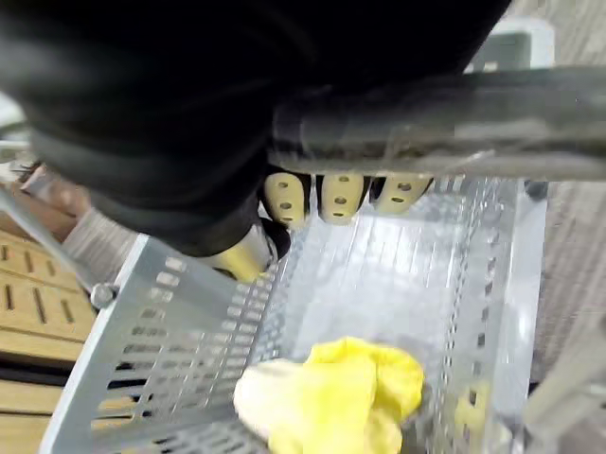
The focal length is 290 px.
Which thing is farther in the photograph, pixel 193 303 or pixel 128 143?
pixel 193 303

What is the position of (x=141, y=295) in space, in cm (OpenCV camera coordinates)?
(-13.5, 5.0, 25.1)

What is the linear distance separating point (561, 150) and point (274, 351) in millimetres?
360

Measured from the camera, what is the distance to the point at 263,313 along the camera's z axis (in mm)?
378

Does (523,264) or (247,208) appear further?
(523,264)

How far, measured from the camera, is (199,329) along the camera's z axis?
0.300 meters

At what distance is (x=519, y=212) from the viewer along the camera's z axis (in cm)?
14.3

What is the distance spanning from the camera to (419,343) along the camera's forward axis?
0.305m

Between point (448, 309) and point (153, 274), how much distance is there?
299mm

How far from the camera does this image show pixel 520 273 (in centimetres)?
13.5

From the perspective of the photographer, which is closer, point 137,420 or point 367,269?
point 137,420

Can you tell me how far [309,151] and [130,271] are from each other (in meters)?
0.235

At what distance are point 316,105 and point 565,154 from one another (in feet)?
0.147

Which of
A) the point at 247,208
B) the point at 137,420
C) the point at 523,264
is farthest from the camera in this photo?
the point at 137,420

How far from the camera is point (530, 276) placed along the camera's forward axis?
133mm

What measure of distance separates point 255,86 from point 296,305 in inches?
13.42

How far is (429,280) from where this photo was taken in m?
0.327

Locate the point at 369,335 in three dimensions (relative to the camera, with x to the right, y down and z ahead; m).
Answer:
(0.086, 0.113, 0.331)

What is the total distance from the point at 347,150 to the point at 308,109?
0.040ft

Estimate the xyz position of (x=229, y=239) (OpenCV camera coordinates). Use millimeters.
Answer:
(-19, 0, 82)

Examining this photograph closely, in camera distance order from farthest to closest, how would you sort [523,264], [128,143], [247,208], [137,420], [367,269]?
[367,269] → [137,420] → [523,264] → [247,208] → [128,143]

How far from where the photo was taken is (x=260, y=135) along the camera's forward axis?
63 millimetres

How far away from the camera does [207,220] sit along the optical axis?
69 millimetres
